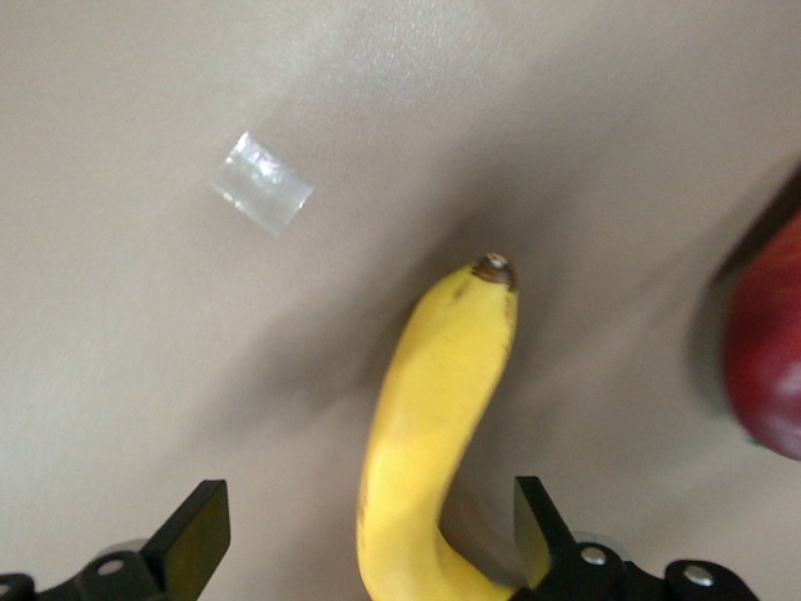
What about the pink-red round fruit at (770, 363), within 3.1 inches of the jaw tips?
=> no
